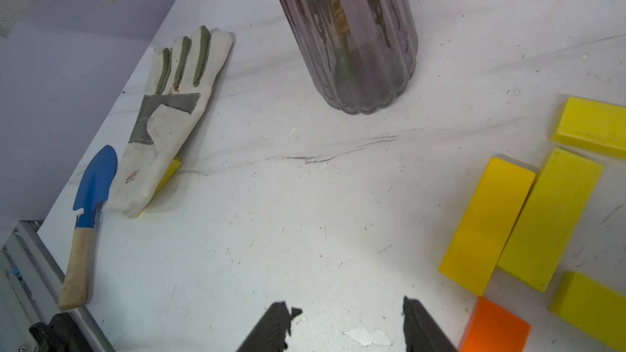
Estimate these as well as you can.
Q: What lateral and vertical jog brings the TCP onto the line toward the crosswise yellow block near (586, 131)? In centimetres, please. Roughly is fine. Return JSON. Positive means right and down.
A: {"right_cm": 17, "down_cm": -4}
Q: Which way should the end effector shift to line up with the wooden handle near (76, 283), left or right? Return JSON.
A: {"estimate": "left"}
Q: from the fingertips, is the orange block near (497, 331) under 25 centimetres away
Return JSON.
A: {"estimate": true}
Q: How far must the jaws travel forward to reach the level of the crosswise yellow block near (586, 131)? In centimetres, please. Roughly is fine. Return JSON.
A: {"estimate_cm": 11}
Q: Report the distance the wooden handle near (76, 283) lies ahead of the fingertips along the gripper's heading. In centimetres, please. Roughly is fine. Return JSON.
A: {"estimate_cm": 14}
